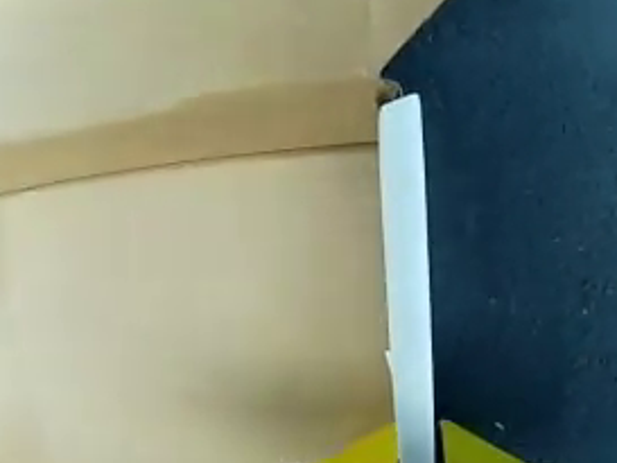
the spot at pixel <464, 276> distance from lens - 10 cm
farther of the spot at pixel <453, 448> and the spot at pixel <148, 391> - the spot at pixel <148, 391>
the spot at pixel <93, 80> camera range - 12 cm
Distance (the spot at pixel <360, 12>, the spot at pixel <148, 391>) - 11 cm
camera-to-spot at pixel <290, 421> distance - 11 cm
estimated depth of the spot at pixel <360, 12> - 11 cm
